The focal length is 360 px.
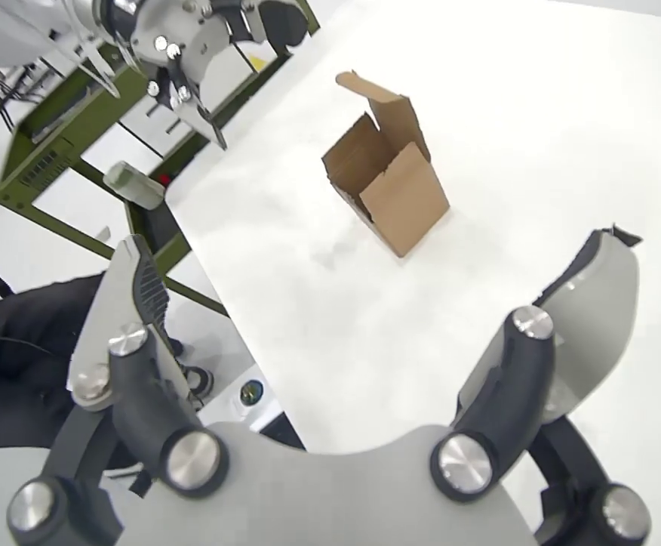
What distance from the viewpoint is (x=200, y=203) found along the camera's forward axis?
626 mm

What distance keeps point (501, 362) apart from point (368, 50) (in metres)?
0.628

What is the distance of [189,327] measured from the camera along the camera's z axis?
4.547 feet

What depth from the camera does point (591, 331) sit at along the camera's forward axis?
2.97 inches

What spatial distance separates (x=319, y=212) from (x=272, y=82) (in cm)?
36.4

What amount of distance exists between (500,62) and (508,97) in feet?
0.216

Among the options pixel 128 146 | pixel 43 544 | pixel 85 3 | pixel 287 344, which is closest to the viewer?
pixel 43 544

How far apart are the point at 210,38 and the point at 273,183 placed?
28.4 cm

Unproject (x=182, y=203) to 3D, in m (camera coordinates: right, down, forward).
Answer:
(-0.279, -0.125, 0.656)

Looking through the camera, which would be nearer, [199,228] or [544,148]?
[544,148]

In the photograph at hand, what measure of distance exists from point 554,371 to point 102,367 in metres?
0.097

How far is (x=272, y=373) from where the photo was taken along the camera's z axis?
1.405ft

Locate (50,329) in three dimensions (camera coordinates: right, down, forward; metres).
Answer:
(-0.596, 0.120, 0.779)

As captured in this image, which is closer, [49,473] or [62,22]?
[49,473]

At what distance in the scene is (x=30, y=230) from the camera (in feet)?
7.971

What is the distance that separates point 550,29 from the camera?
396 mm

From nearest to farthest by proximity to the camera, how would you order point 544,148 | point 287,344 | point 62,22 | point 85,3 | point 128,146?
point 85,3 → point 62,22 → point 544,148 → point 287,344 → point 128,146

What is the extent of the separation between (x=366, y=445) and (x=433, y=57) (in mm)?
501

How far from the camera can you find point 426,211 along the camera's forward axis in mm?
370

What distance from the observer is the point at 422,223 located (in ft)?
1.242

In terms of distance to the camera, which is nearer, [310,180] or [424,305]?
[424,305]

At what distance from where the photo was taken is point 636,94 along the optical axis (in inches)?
12.68

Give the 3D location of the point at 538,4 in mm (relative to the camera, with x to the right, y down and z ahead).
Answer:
(280, -358, 418)
